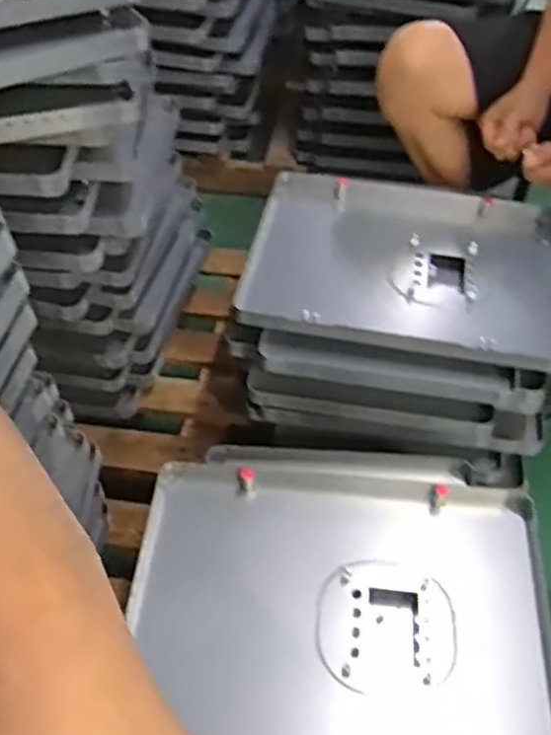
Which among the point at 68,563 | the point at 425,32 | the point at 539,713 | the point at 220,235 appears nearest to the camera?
the point at 68,563

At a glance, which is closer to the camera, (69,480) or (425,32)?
(69,480)

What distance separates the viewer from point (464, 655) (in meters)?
0.727

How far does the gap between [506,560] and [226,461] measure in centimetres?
36.4

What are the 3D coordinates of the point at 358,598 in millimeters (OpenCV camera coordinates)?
(95, 263, 785)

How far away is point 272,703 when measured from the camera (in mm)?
726

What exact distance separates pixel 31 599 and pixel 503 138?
104.2cm

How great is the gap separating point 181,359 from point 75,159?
1.536 ft

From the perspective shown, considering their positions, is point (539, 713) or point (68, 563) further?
point (539, 713)

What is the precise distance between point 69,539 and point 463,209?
1081 millimetres

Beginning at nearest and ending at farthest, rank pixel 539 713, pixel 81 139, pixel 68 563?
pixel 68 563 → pixel 539 713 → pixel 81 139

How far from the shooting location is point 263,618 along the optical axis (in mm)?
787

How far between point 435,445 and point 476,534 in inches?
8.25

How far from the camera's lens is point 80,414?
1.196m

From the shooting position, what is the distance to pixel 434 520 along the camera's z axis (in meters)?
0.842

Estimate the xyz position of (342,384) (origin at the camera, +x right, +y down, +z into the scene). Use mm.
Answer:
(91, 24, 958)

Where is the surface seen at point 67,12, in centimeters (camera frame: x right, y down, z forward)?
(-25.4, -43.4, 87.9)

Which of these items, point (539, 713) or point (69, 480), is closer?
point (539, 713)

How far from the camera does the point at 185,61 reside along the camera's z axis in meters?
1.568

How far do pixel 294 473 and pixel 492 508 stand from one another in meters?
0.249

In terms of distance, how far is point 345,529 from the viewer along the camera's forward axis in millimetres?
838

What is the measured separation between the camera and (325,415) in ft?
3.302

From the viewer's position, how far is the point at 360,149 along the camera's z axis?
66.08 inches
